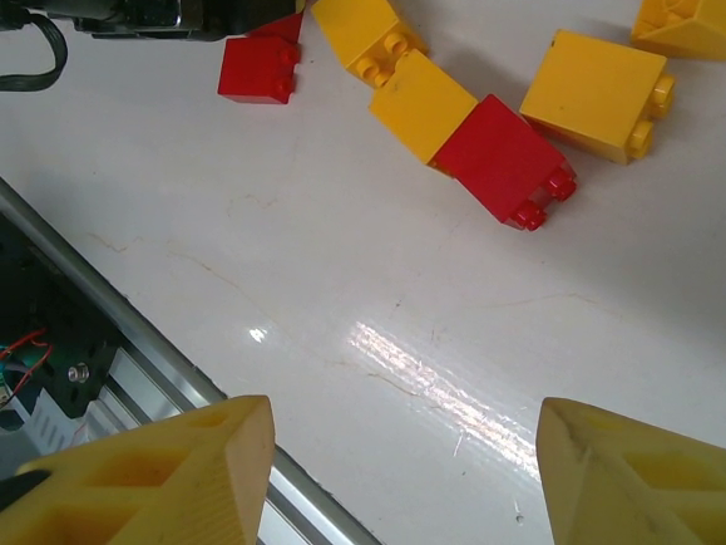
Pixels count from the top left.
[request] Suppose the yellow brick located at (364, 28) is centered in the frame; which way should the camera turn to center the red lego located at (508, 166) instead, right or left?
[reply] right
[request] When handing tools across in bottom-to-top image order, which of the red lego located at (508, 166) or the yellow brick located at (364, 28) passes over last?
[reply] the yellow brick
[request] If the camera image is displayed rotated a half-turn, which side, left or right, would the yellow brick located at (364, 28) be on relative to the red lego located at (508, 166)?
[reply] right
